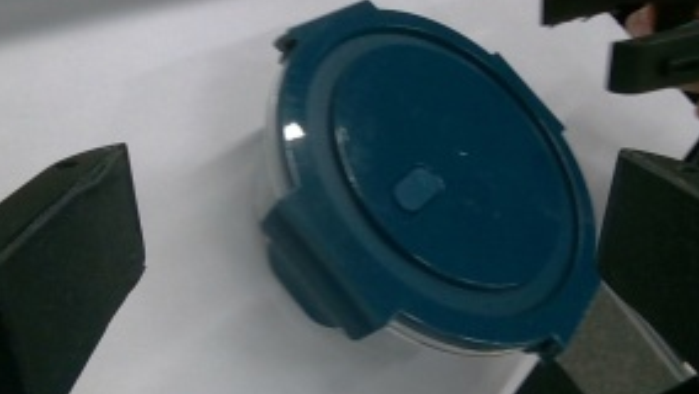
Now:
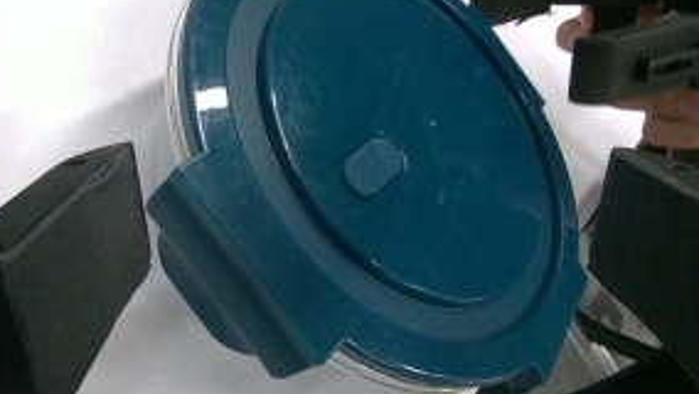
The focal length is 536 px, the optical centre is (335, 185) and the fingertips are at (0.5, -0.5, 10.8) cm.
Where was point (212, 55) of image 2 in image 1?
[296, 119]
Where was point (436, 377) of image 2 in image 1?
[471, 341]
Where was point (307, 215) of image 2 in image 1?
[369, 226]
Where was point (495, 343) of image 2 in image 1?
[522, 318]
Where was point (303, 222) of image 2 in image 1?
[367, 231]
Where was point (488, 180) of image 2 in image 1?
[512, 194]
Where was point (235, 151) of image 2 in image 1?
[316, 185]
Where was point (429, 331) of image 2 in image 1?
[466, 308]
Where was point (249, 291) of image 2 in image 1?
[333, 279]
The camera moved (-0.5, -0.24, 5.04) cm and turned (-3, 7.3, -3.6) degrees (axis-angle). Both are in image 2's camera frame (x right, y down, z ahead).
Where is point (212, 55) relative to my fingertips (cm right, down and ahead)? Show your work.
Same point in image 1: (296, 119)
Lens distortion: small
With the camera's turn undone = (296, 119) rotated by (3, -7.3, 3.6) degrees = (231, 84)
Parallax in y = 84 - 55 = 29 px
Pixels from centre = 84 - 185 = -101 px
Depth = (focal length * move down - pixels from centre * move ahead) / parallax = (536 * (-0.24) - (-101) * 5.04) / 29 = (-128.64 - (-509.04)) / 29 = 380.4 / 29 = 13.1 cm
Right of the camera = (x - centre x) * depth / focal length = (212 - 335) * 13.1 / 536 = -3.0 cm
Down from the camera = (y - centre y) * depth / focal length = (55 - 185) * 13.1 / 536 = -3.2 cm
Offset = (right, down, depth) - fingertips = (-3.0, -3.2, 13.1) - (0.5, -0.5, 10.8) = (-3.5, -2.7, 2.3) cm
Would closing now pinch that exact spot? no
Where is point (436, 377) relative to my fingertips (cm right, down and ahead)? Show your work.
Same point in image 1: (471, 341)
Lens distortion: small
With the camera's turn undone = (471, 341) rotated by (3, -7.3, 3.6) degrees = (390, 314)
Parallax in y = 314 - 377 = -63 px
Pixels from centre = 314 - 185 = 129 px
Depth = (focal length * move down - pixels from centre * move ahead) / parallax = (536 * (-0.24) - 129 * 5.04) / (-63) = (-128.64 - 650.16) / (-63) = -778.8 / (-63) = 12.4 cm
Right of the camera = (x - centre x) * depth / focal length = (436 - 335) * 12.4 / 536 = 2.3 cm
Down from the camera = (y - centre y) * depth / focal length = (377 - 185) * 12.4 / 536 = 4.4 cm
Offset = (right, down, depth) - fingertips = (2.3, 4.4, 12.4) - (0.5, -0.5, 10.8) = (1.8, 4.9, 1.6) cm
Would closing now pinch that exact spot? no
